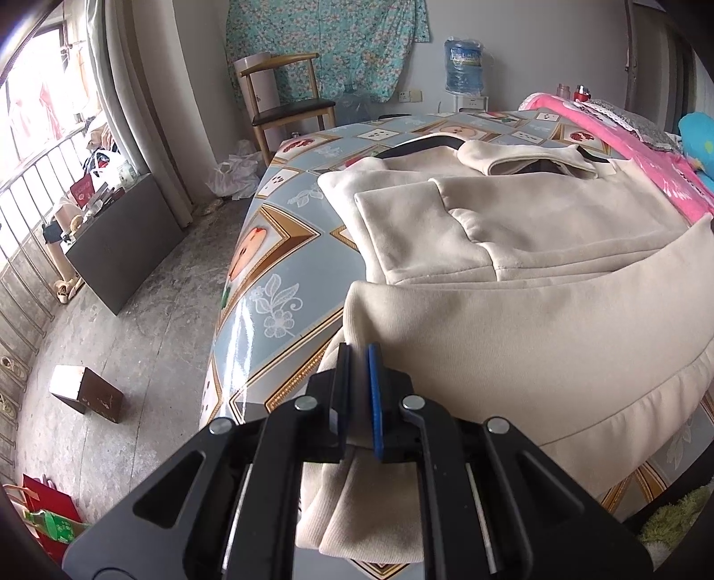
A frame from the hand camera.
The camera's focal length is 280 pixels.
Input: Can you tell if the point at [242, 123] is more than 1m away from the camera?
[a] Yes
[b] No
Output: a
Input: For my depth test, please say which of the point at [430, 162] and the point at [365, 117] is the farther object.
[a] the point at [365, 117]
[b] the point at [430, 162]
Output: a
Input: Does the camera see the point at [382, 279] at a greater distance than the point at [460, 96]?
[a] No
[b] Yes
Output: a
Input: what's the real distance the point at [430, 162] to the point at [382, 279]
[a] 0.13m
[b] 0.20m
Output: b
